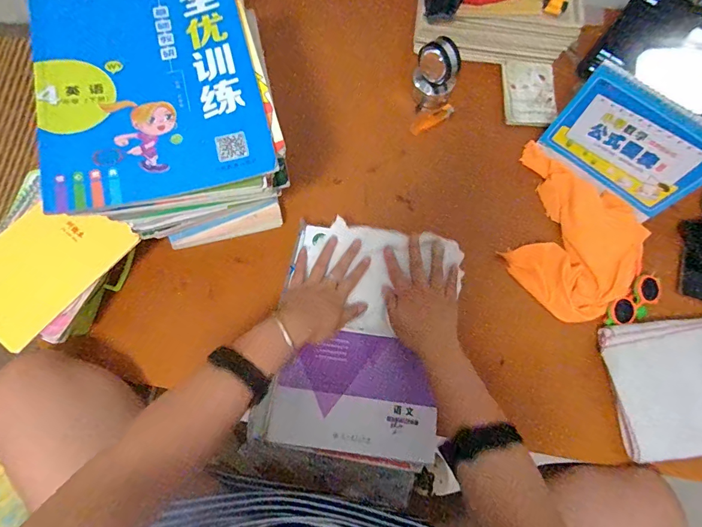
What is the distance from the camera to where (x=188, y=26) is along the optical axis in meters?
0.426

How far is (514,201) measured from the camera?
64.2 centimetres

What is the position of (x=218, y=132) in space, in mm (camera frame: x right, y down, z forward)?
(-133, -133, 391)

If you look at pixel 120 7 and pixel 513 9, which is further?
pixel 513 9

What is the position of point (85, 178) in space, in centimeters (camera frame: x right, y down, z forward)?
(-24.4, -7.9, 35.7)

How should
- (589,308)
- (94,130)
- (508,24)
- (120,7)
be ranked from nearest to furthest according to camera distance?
(94,130)
(120,7)
(589,308)
(508,24)

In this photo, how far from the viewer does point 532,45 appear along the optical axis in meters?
0.652

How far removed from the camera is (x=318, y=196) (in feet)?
2.086

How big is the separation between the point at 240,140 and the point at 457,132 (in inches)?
16.73

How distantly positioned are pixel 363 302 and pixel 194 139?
29.3 cm

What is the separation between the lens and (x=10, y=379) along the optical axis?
1.502 feet

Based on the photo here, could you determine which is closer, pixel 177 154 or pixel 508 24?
pixel 177 154

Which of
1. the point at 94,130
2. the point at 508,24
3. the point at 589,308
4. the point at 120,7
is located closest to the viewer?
the point at 94,130

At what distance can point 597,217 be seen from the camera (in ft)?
1.930

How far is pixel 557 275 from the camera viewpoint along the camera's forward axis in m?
0.585

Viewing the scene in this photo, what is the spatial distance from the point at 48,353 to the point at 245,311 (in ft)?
0.812

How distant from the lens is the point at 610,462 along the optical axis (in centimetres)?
52.8

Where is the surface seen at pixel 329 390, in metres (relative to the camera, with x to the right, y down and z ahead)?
(-0.028, 0.167, 0.508)

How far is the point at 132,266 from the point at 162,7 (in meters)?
0.348

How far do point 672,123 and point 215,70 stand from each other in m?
0.569

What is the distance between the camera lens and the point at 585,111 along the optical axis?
1.825 feet

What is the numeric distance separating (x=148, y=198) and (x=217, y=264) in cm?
25.2

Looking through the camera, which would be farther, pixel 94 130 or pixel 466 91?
pixel 466 91
